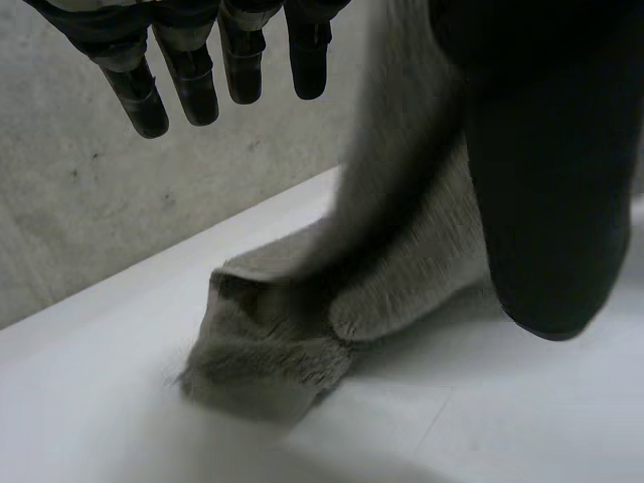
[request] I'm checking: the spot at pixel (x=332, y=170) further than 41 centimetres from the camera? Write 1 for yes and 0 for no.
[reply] 1
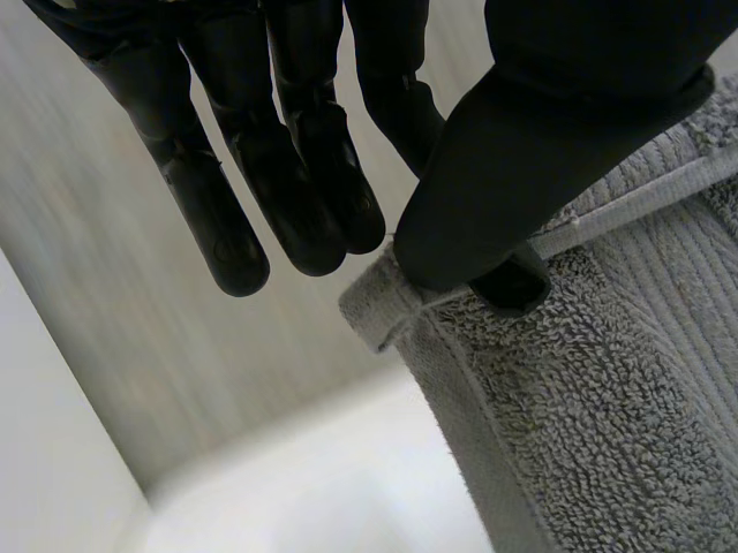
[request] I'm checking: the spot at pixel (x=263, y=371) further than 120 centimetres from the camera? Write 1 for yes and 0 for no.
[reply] 0
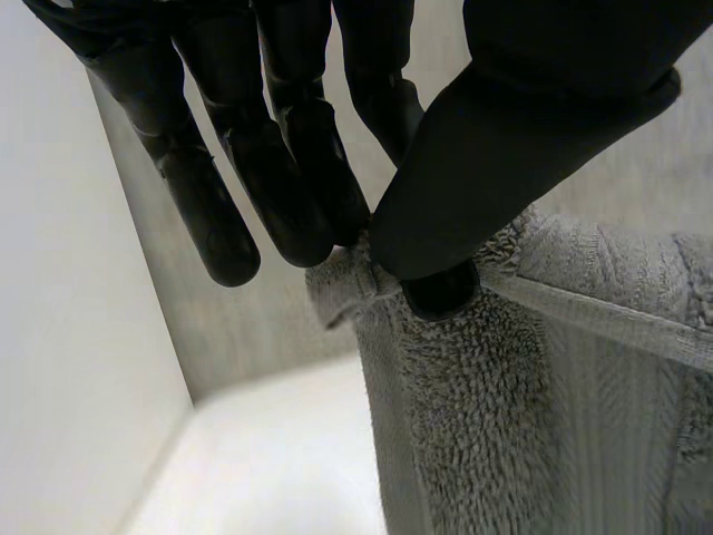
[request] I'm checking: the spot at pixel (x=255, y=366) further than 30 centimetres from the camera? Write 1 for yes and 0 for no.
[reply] 1
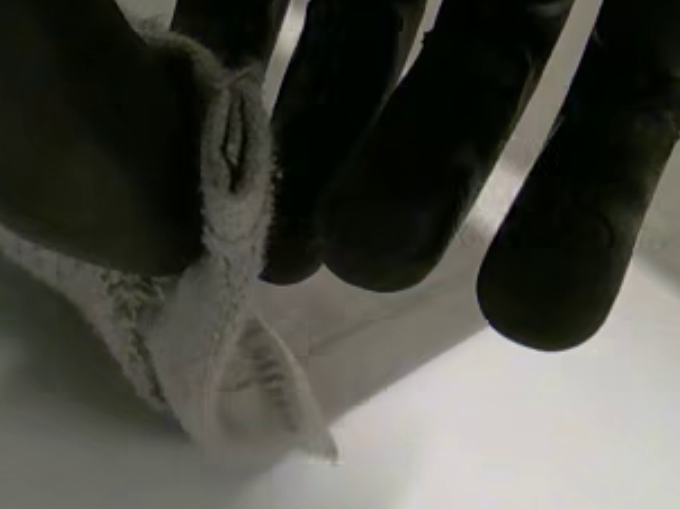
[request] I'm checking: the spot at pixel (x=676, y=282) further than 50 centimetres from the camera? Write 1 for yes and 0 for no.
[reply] 1
